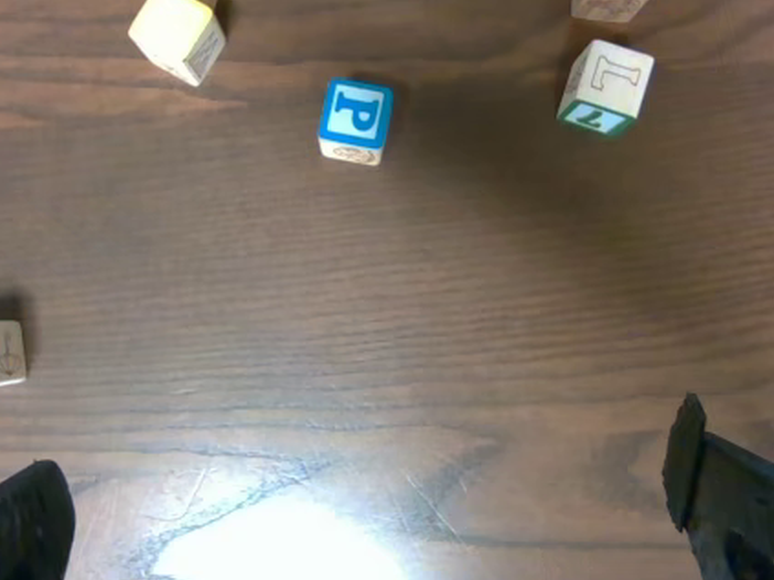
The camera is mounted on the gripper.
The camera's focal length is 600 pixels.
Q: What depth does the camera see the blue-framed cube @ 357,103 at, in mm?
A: 273 mm
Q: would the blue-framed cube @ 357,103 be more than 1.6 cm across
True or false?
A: true
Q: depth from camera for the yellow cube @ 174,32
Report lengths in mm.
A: 275 mm
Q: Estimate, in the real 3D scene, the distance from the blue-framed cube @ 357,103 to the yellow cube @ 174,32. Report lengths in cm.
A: 9.2 cm
